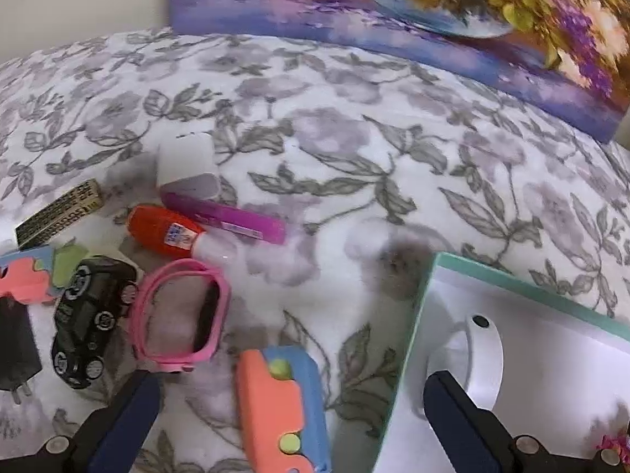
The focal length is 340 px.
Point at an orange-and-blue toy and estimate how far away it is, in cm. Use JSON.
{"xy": [283, 417], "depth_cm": 15.4}
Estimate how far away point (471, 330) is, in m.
0.15
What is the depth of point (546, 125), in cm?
27.7
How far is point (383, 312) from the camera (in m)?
0.20
